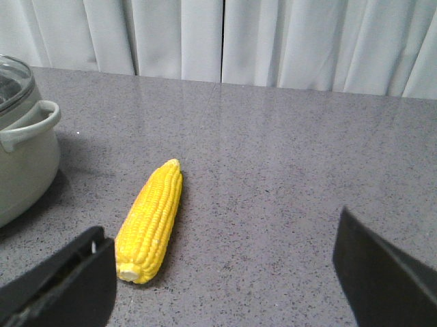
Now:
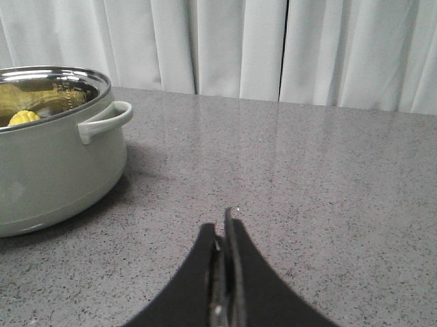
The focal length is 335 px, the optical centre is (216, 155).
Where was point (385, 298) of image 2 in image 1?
[311, 282]
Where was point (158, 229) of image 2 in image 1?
hidden
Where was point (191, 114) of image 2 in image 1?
[131, 98]
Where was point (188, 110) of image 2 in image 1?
[128, 94]
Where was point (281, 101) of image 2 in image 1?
[223, 82]
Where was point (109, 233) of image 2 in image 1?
[45, 240]
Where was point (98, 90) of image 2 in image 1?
[20, 84]
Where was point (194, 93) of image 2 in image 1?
[134, 74]
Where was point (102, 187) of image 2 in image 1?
[33, 192]
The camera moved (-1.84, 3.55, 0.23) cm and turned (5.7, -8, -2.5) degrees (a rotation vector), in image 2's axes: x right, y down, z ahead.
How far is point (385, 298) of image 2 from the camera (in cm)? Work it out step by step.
Same point in image 1: (311, 282)
Lens distortion: small
With the camera's turn undone = (311, 282) rotated by (-5.7, 8, 2.5) degrees = (363, 335)
Parallax in y = 335 - 298 = 37 px
Pixels from centre = 335 - 155 = 180 px
Depth = (focal length × move down - pixels from centre × move ahead) / parallax = (335 × 3.55 - 180 × 0.23) / 37 = (1189.25 - 41.4) / 37 = 1147.85 / 37 = 31.0 cm
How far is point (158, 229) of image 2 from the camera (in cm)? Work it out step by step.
Same point in image 1: hidden, so can't triangulate
Depth ≈ 38.8 cm
